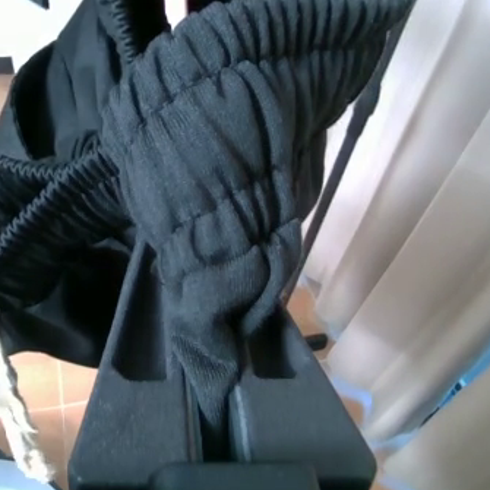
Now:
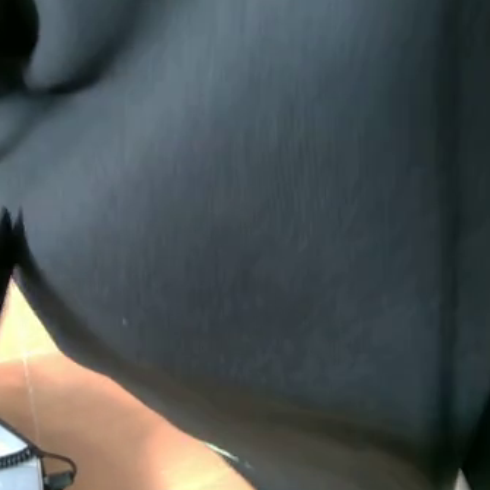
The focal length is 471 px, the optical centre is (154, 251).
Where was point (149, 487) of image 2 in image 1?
out of view
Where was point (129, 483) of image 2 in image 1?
out of view
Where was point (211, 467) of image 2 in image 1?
out of view
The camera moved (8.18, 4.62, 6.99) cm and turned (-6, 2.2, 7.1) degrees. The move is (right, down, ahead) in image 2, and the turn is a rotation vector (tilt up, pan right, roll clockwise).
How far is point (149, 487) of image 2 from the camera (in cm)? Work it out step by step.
Same point in image 1: out of view, so can't triangulate
Depth: about 96.4 cm
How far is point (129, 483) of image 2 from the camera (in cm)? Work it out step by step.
Same point in image 1: out of view, so can't triangulate
Depth: about 96.9 cm
